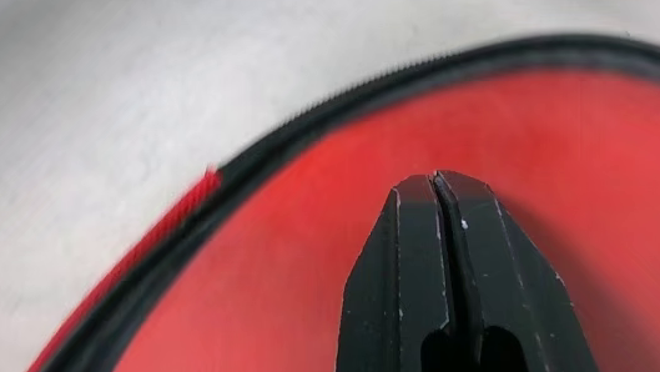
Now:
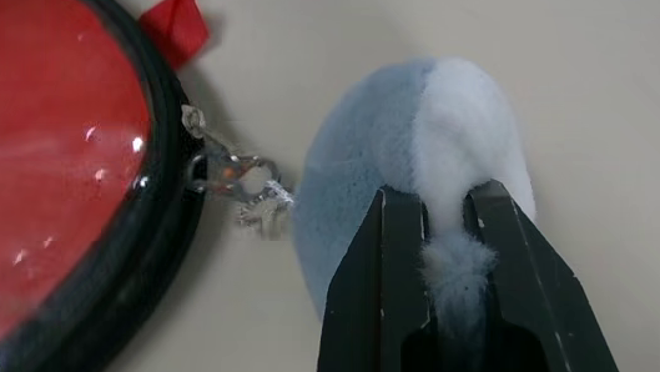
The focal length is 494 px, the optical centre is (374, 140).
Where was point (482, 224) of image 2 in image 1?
on the gripper
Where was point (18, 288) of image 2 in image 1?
out of view
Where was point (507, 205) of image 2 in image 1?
on the gripper
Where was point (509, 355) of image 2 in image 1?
on the gripper
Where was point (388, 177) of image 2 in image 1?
moved
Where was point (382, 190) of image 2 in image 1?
on the gripper
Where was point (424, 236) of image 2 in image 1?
on the gripper
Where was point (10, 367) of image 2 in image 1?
out of view
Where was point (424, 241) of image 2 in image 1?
on the gripper
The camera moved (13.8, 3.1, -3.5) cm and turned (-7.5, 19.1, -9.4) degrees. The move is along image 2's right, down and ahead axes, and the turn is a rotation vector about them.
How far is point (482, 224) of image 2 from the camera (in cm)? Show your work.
Same point in image 1: it moves with the camera, so can't triangulate
Depth by eye ~ 7.7 cm
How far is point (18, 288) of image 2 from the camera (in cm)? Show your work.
Same point in image 1: out of view, so can't triangulate
Depth by eye ~ 13.4 cm
